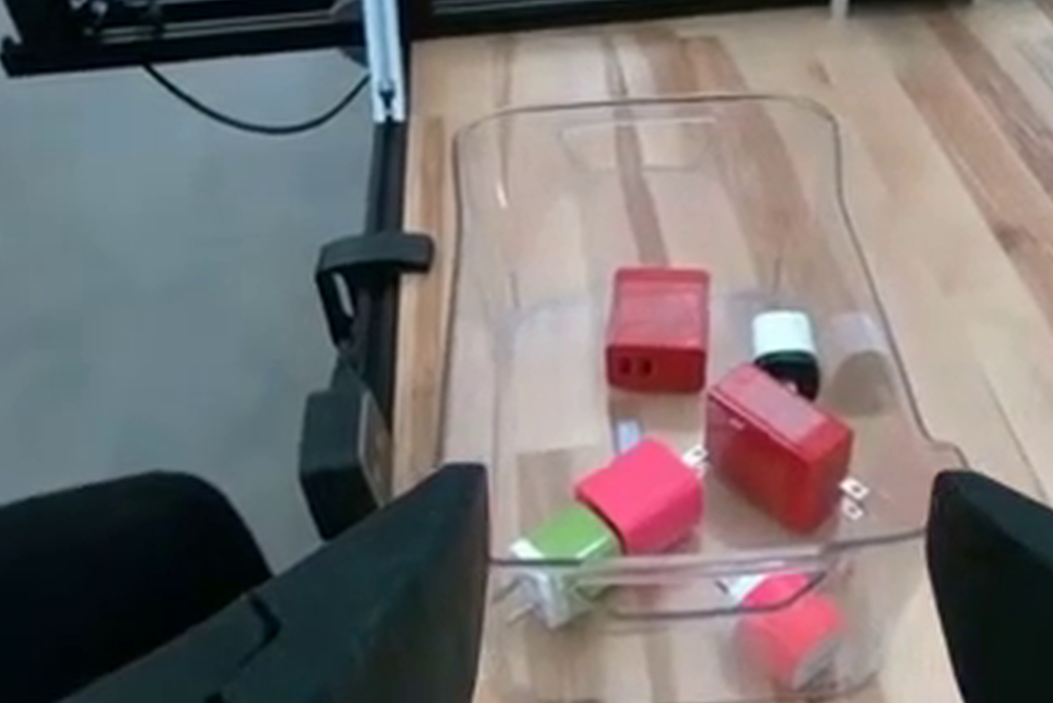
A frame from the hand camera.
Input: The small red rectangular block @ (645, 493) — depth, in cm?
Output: 41.0 centimetres
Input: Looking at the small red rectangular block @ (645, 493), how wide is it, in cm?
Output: 3.8 centimetres
